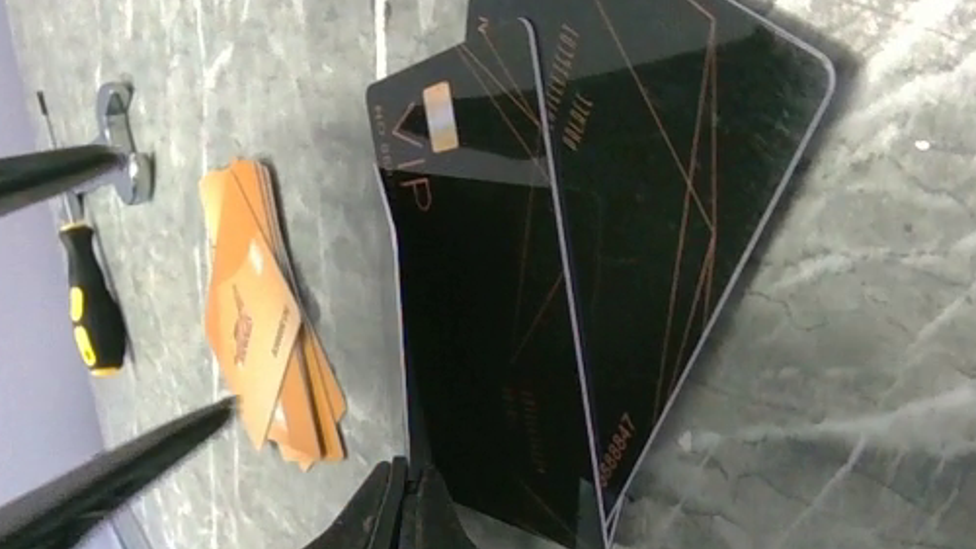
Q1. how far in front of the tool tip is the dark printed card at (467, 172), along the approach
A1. The dark printed card at (467, 172) is 3.7 cm ahead.

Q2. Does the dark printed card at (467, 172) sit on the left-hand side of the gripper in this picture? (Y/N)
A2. N

